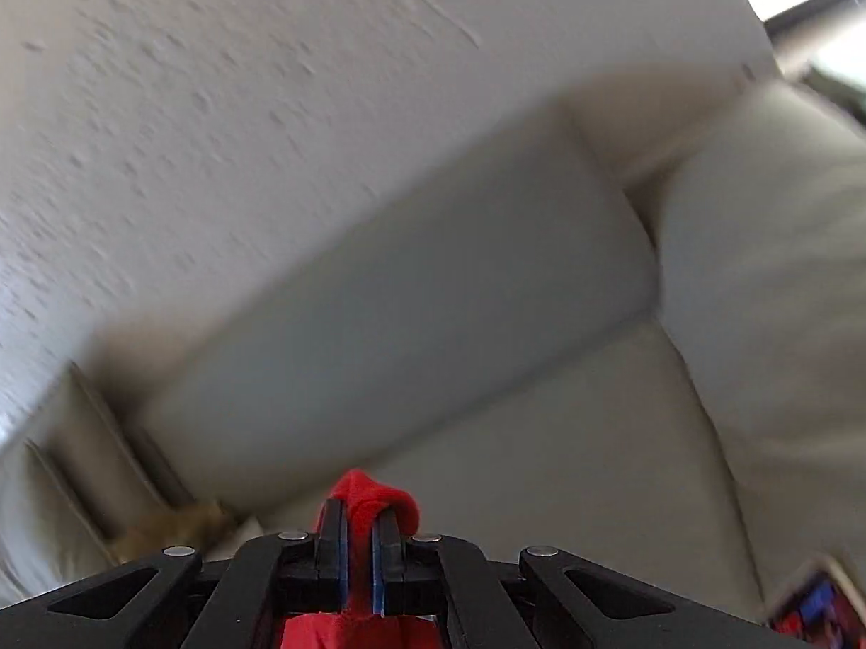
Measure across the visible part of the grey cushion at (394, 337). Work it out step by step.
Actual span ~ 27.3 cm
Edge pixels: (340, 241), (442, 421)
Apparent span = sqrt((442 - 340)**2 + (421 - 241)**2) = 207 px
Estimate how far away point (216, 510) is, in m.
0.89
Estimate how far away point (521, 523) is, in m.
0.50
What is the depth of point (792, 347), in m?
0.32
